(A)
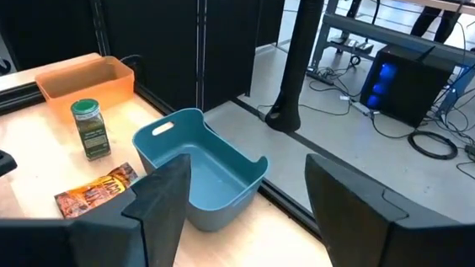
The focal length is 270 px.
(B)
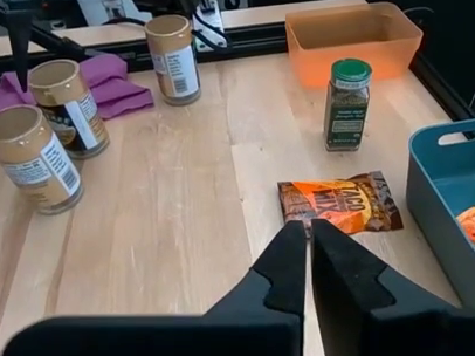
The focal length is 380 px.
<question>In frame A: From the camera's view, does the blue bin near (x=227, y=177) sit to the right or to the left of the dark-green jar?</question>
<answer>Right</answer>
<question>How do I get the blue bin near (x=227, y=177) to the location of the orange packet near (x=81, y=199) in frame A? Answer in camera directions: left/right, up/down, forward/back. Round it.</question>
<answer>23 cm to the left, 2 cm down and 7 cm back</answer>
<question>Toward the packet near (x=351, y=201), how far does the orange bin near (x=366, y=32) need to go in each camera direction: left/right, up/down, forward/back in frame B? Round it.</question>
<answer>8 cm to the left, 27 cm down and 25 cm back</answer>
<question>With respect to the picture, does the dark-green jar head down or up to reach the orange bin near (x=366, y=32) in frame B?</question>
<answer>Up</answer>
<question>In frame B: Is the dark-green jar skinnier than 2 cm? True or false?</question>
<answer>False</answer>
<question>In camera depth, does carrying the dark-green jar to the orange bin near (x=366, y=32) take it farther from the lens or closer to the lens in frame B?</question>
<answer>Farther</answer>
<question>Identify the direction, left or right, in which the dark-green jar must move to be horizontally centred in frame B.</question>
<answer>Left</answer>
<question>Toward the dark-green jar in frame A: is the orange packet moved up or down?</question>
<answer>Up</answer>
